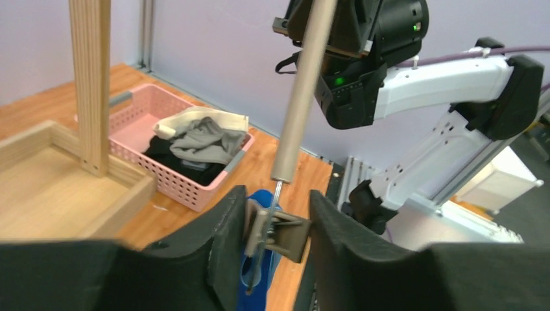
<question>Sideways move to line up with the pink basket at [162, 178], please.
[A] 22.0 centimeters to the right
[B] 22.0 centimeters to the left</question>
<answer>[B] 22.0 centimeters to the left</answer>
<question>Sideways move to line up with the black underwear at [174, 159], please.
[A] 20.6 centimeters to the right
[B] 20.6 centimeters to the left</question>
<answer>[B] 20.6 centimeters to the left</answer>
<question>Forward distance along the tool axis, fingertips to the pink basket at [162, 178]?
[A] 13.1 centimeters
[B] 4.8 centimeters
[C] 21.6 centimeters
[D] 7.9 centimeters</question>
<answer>[C] 21.6 centimeters</answer>
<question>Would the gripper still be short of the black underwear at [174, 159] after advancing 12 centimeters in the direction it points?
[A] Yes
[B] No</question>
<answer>[A] Yes</answer>
